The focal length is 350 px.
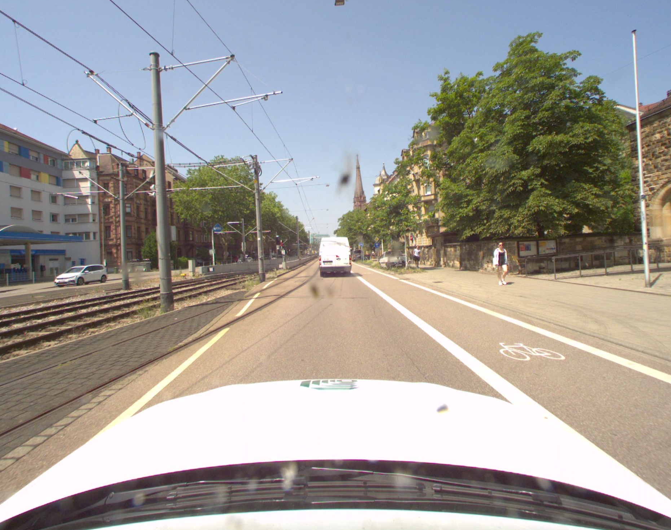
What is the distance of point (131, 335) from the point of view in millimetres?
6969

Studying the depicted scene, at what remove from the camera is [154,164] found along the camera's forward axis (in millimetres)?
9597

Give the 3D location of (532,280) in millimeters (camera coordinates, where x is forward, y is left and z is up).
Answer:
(14893, -8144, -600)

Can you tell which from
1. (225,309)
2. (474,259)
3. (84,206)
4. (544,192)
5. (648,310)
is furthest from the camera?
(84,206)

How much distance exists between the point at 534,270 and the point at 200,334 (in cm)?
1604

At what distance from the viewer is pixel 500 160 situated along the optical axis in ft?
52.9

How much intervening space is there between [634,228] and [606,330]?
54.1 ft

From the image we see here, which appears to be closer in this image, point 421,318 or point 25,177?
point 421,318

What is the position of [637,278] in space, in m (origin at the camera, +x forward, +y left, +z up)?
(13.02, -10.82, -0.45)

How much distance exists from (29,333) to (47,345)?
2145 mm

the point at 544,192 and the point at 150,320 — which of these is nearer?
the point at 150,320

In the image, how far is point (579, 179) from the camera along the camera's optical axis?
1654 cm

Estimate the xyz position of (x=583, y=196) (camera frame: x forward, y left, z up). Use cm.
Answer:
(1499, -1040, 285)

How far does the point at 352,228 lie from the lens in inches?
2130

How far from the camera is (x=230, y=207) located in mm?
60334

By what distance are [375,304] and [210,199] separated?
54.3 metres

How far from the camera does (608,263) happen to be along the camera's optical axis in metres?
17.3

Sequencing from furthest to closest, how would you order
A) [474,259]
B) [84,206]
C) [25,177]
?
[84,206], [25,177], [474,259]

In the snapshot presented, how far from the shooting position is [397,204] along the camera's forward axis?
23.7 meters

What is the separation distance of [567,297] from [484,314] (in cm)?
340

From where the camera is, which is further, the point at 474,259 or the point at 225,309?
the point at 474,259

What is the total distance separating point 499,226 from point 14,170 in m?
58.6

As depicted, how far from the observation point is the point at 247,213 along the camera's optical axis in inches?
2450
